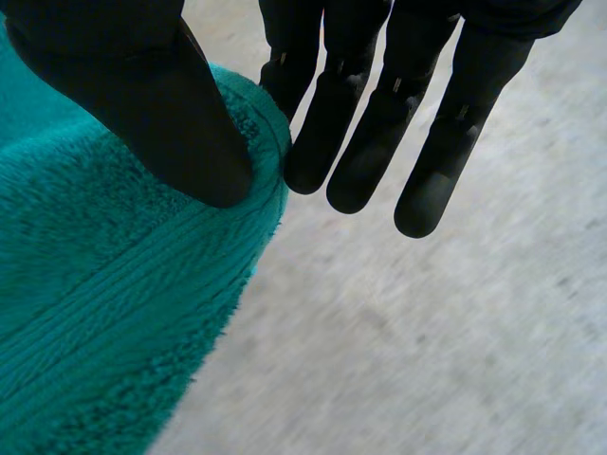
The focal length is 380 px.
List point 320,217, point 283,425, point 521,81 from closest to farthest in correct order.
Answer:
point 283,425 → point 320,217 → point 521,81

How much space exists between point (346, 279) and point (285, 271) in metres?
0.095

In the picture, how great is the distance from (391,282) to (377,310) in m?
0.051

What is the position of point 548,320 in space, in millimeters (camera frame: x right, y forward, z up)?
(391, 582, -152)

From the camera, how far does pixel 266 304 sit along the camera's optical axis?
0.562m

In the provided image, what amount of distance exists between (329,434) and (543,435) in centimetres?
30.6

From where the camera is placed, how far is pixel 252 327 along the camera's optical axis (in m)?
0.549

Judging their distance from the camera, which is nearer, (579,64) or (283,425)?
(283,425)

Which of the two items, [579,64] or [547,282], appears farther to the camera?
[579,64]

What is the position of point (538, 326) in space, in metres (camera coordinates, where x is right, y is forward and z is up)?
(0.372, 0.578, -0.160)

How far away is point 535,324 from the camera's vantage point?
57.9 cm

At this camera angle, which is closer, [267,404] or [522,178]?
[267,404]

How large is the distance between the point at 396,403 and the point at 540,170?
488mm

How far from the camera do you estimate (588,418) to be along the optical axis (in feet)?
1.757

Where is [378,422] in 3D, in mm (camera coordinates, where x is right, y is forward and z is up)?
(110, 519, -277)

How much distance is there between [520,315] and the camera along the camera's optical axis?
58.3 centimetres

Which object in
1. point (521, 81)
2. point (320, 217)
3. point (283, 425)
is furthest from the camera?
point (521, 81)

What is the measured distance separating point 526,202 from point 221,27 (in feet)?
2.170

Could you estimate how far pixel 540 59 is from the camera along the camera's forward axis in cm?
77.1

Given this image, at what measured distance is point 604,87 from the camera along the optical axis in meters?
0.754

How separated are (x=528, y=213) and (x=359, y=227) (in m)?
0.302

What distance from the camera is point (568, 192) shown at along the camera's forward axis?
665 mm

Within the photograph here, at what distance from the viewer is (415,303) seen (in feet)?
1.898
